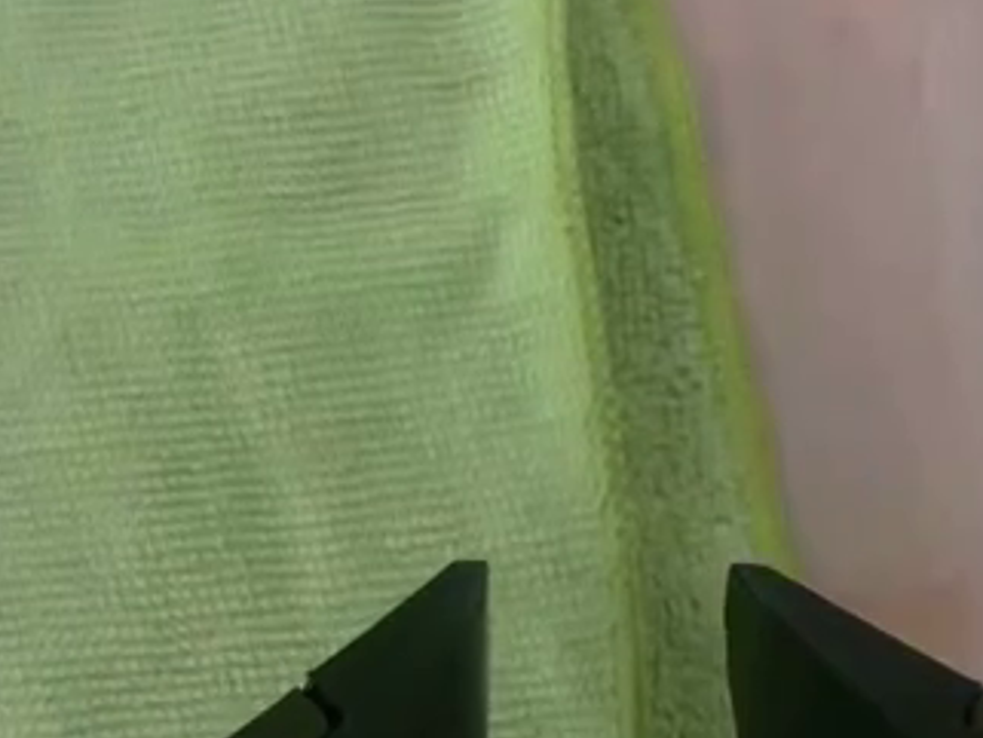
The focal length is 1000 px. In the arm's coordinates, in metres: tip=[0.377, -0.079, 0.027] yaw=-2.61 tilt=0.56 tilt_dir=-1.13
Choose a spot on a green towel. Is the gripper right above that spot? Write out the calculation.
Green towel: at (133, 298)
Where the gripper would land: (592, 609)
Gap right in the image ~ -0.060 m
Gap up in the image ~ 0.041 m
Image right, in the arm's axes = (cos(yaw), sin(yaw)) = (cos(-2.61), sin(-2.61)) = (-0.862, -0.507)
Image up, in the arm's axes = (-sin(yaw), cos(yaw)) = (0.507, -0.862)
Move = gap right * image right + gap up * image up = -0.060 * (-0.862, -0.507) + 0.041 * (0.507, -0.862) = (0.073, -0.005) m
Goal = tip + move = (0.377, -0.079) + (0.073, -0.005) = (0.450, -0.084) m
Length of the move = sqrt(0.073**2 + (-0.005)**2) = 0.073 m
Lined up (within 0.02 m)? 0.073 >= 0.02, so no
